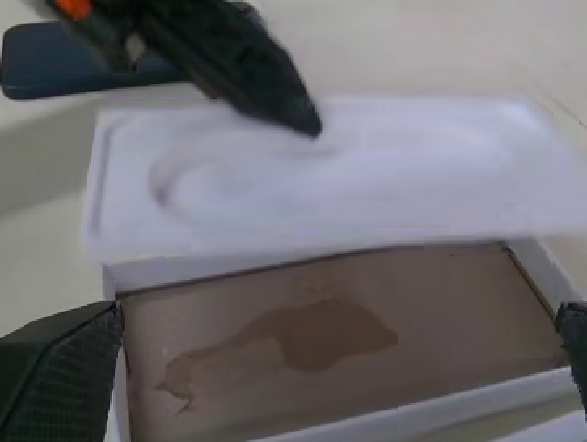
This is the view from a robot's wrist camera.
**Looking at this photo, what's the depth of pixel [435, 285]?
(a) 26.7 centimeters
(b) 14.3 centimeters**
(a) 26.7 centimeters

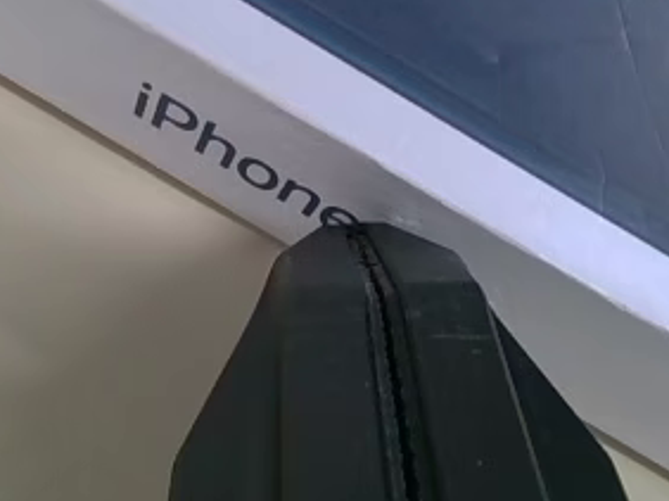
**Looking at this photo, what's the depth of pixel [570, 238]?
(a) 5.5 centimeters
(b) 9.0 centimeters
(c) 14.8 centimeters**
(b) 9.0 centimeters

